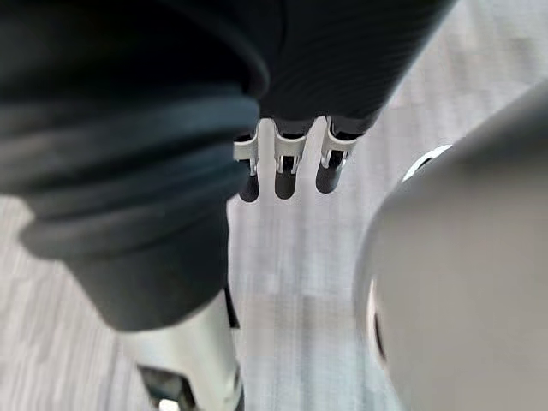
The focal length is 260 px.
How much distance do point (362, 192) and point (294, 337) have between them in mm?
360

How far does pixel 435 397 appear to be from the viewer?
0.10m

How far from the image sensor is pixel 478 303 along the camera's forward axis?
8.9 cm

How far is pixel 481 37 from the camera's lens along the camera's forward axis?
0.56 meters

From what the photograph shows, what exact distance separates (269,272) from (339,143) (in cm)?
53.7

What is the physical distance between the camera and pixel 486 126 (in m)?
0.12

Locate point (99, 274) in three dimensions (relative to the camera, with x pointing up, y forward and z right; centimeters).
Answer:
(-1.2, 5.6, -3.6)

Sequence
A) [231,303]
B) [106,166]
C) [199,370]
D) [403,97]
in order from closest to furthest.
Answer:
[106,166] → [199,370] → [231,303] → [403,97]

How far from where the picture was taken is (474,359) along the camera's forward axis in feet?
0.29

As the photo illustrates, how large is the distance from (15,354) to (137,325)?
1.41 meters

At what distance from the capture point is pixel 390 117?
60.2 cm

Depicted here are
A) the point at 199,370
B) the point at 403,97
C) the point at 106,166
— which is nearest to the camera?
the point at 106,166

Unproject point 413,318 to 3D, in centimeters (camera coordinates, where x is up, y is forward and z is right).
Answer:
(-4.4, 11.3, 6.4)

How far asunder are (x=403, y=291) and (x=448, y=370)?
0.111 ft

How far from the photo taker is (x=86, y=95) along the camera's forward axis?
4.2 cm

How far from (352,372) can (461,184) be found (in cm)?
52.4

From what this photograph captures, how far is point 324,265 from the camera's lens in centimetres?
58.2

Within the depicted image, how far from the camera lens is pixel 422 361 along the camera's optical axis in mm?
107

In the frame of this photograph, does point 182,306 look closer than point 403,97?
Yes

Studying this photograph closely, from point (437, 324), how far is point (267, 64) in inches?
4.35

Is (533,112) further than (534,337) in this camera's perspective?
Yes

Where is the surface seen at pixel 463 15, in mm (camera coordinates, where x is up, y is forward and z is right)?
(467, 587, 455)

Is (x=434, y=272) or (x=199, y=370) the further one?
(x=434, y=272)
